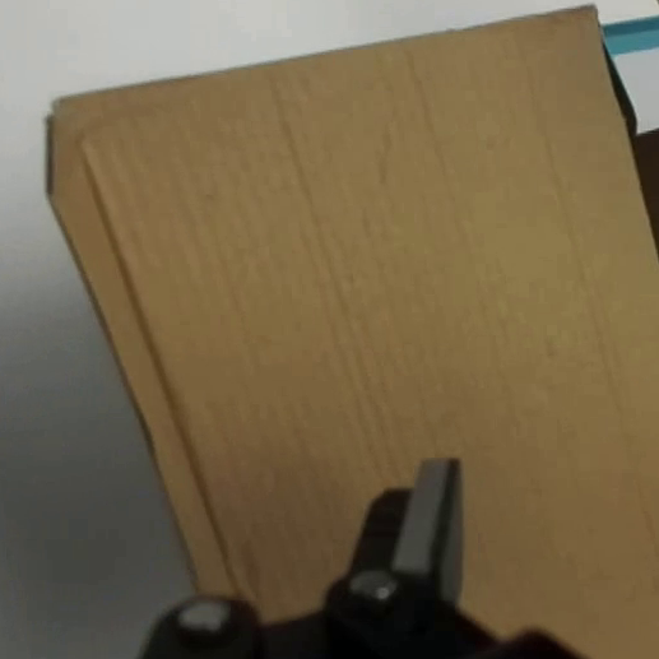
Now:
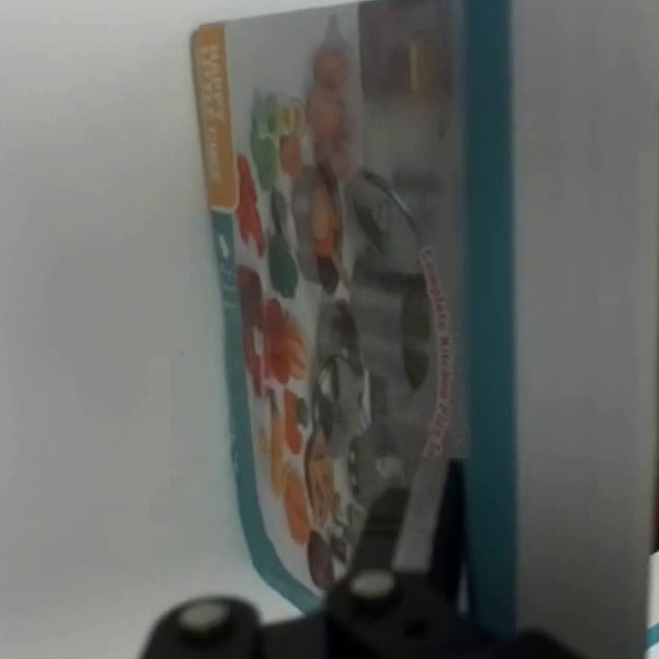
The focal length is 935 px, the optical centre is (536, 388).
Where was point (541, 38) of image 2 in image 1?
out of view
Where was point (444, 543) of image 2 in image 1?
on the gripper
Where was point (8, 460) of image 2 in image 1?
hidden
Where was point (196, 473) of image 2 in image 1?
hidden
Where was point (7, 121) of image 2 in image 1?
hidden
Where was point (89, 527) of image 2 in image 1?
hidden
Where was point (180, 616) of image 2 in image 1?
on the gripper
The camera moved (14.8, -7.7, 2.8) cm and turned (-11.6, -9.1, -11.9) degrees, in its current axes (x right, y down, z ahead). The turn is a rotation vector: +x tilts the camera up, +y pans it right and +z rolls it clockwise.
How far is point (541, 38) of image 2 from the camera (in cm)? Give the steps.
In image 1: out of view, so can't triangulate
Depth by eye ≈ 11.7 cm
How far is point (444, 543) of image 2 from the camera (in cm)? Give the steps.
In image 1: it moves with the camera, so can't triangulate
Depth by eye ≈ 13.2 cm
